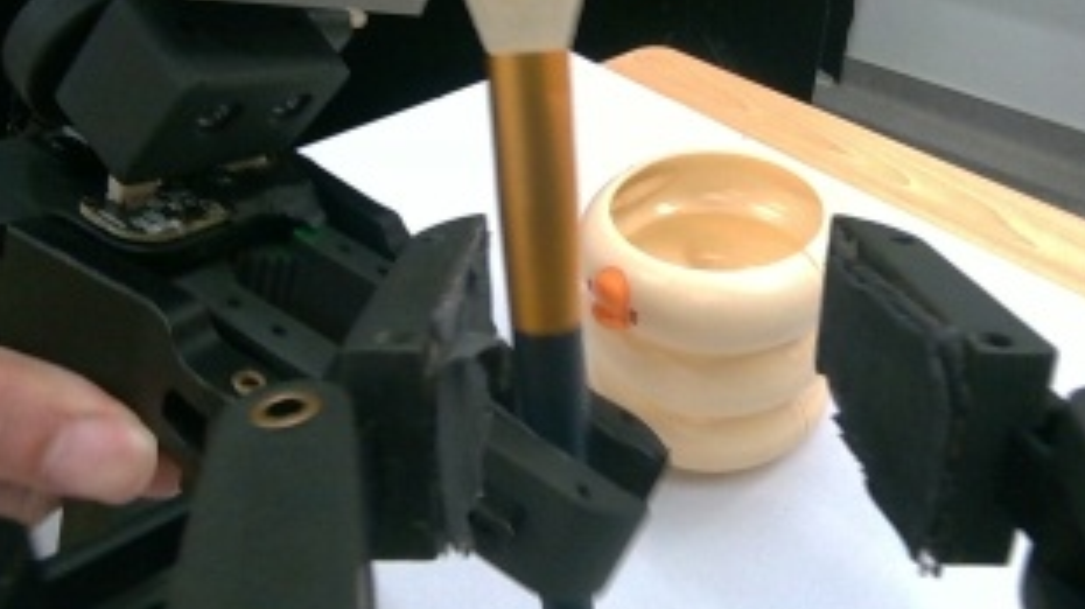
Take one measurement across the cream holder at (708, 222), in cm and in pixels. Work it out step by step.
Actual size ~ 12.5 cm
Opposite edges: (705, 152), (705, 470)
Size in pixels = 470 - 152 = 318 px
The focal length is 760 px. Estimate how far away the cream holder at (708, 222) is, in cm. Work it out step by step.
Depth = focal length * actual size / size in pixels = 760 * 12.5 / 318 = 29.9 cm
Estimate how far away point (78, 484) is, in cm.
12.7
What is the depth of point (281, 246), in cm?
16.5
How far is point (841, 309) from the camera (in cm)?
9.8
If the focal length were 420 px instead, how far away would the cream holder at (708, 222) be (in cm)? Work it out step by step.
Depth = focal length * actual size / size in pixels = 420 * 12.5 / 318 = 16.5 cm
